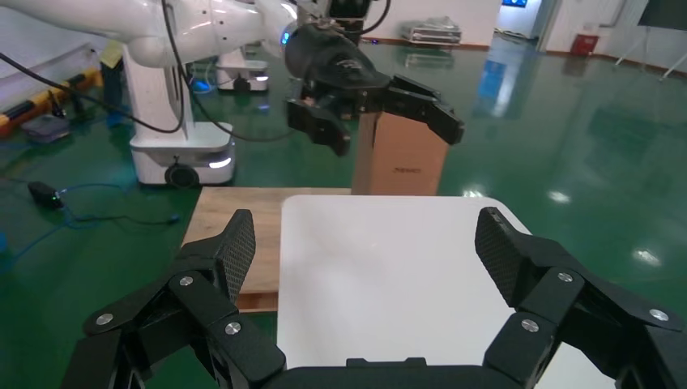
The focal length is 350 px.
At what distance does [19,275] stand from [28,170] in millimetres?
1084

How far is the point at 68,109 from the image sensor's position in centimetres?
309.7

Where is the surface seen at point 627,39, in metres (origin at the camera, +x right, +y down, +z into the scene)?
(4.487, -2.536, 5.574)

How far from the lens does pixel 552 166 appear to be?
8.362 ft

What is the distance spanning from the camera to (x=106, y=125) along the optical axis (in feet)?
9.396

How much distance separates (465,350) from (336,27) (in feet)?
1.616

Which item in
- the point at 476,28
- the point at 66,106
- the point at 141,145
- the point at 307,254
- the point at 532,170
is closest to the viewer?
the point at 307,254

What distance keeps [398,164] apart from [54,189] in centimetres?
195.1

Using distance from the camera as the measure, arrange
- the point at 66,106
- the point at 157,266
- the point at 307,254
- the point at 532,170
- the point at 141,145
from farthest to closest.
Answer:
the point at 66,106 → the point at 532,170 → the point at 141,145 → the point at 157,266 → the point at 307,254

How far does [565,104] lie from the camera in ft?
12.270

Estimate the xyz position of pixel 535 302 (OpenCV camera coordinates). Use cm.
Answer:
(4.7, 2.6, 8.7)

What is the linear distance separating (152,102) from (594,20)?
6726mm

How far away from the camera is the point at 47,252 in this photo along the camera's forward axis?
1624 millimetres

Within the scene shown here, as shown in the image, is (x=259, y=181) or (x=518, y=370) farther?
(x=259, y=181)

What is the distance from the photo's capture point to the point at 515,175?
2.429 meters

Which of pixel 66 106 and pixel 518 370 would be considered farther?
pixel 66 106

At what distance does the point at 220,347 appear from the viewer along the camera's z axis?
0.249ft

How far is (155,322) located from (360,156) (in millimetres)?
1344

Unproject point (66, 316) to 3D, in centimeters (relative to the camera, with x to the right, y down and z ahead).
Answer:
(-106.8, 45.2, 133.9)

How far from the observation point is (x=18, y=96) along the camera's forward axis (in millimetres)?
2800

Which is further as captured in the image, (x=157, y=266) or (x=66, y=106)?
(x=66, y=106)

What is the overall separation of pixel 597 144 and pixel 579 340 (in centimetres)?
348.5

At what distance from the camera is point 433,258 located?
0.712 metres
